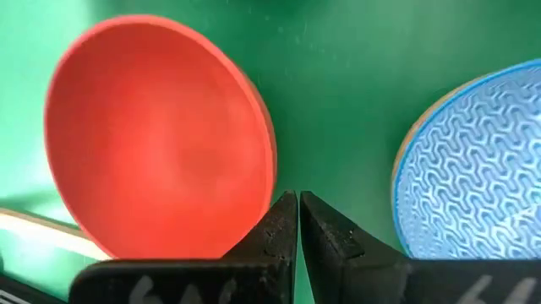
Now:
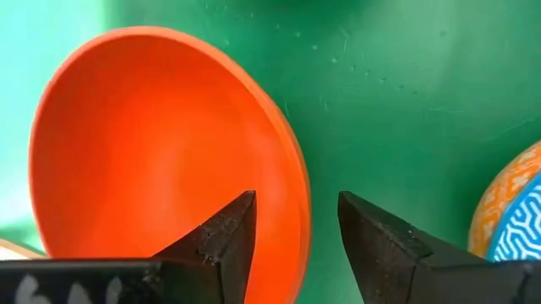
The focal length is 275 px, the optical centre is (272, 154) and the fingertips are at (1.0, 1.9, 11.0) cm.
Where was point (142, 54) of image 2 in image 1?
[138, 41]
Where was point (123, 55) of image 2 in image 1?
[123, 42]
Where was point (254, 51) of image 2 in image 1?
[229, 32]
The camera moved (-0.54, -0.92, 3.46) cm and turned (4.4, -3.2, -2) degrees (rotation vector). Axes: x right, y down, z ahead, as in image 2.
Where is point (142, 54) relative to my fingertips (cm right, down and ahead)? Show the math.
Match in image 1: (138, 41)
Lens distortion: small
Corrected for the turn = (138, 41) rotated by (-4.4, 3.2, 2) degrees = (163, 63)
Parallax in x = 163 − 142 = 21 px
Pixels from centre = 163 − 272 = -109 px
Depth = (focal length × move right − pixels from centre × move ahead) ÷ parallax = (275 × (-0.54) − (-109) × 3.46) ÷ 21 = (-148.5 − (-377.14)) ÷ 21 = 228.64 ÷ 21 = 10.9 cm
Right of the camera = (x − centre x) × depth ÷ focal length = (142 − 272) × 10.9 ÷ 275 = -5.2 cm
Down from the camera = (y − centre y) × depth ÷ focal length = (54 − 154) × 10.9 ÷ 275 = -4.0 cm
From the fingertips = (right, down, depth) − fingertips = (-5.2, -4.0, 10.9) − (1.0, 1.9, 11.0) = (-6.2, -5.9, -0.1) cm
Between the fingers? no
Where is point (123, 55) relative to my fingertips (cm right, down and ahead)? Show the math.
Match in image 1: (123, 42)
Lens distortion: small
Corrected for the turn = (123, 42) rotated by (-4.4, 3.2, 2) degrees = (149, 64)
Parallax in x = 149 − 123 = 26 px
Pixels from centre = 149 − 272 = -123 px
Depth = (focal length × move right − pixels from centre × move ahead) ÷ parallax = (275 × (-0.54) − (-123) × 3.46) ÷ 26 = (-148.5 − (-425.58)) ÷ 26 = 277.08 ÷ 26 = 10.7 cm
Right of the camera = (x − centre x) × depth ÷ focal length = (123 − 272) × 10.7 ÷ 275 = -5.8 cm
Down from the camera = (y − centre y) × depth ÷ focal length = (55 − 154) × 10.7 ÷ 275 = -3.9 cm
From the fingertips = (right, down, depth) − fingertips = (-5.8, -3.9, 10.7) − (1.0, 1.9, 11.0) = (-6.8, -5.8, -0.3) cm
Between the fingers? no
